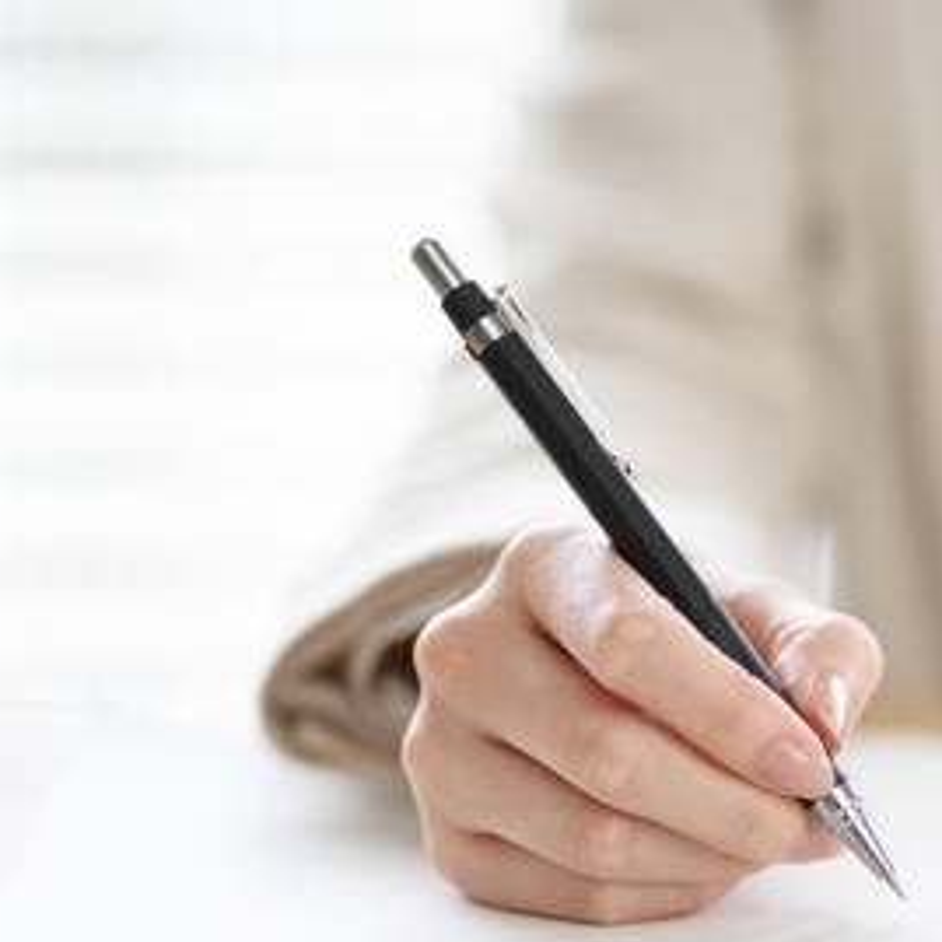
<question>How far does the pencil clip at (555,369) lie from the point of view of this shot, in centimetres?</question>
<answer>51.1 centimetres.</answer>
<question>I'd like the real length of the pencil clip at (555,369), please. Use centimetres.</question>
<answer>3.9 centimetres.</answer>
